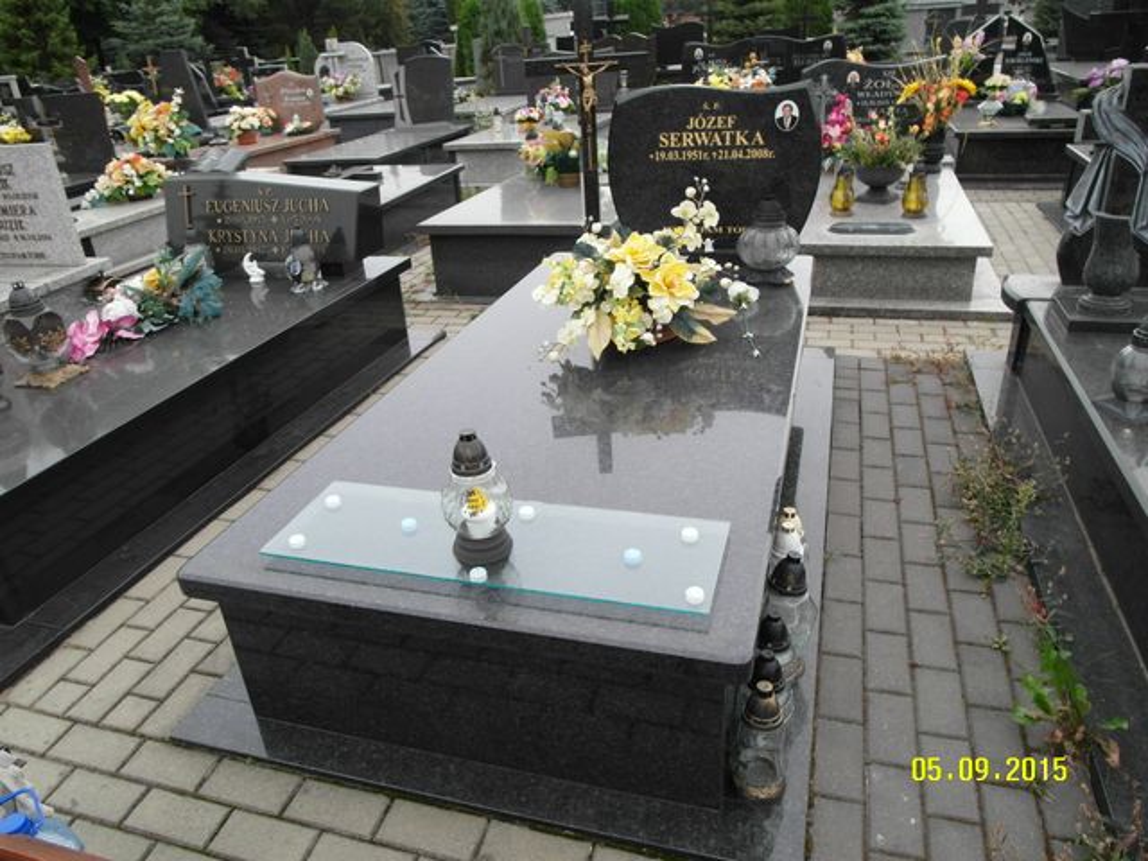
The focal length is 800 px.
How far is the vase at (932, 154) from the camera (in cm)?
481.5
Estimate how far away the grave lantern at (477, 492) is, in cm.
135.1
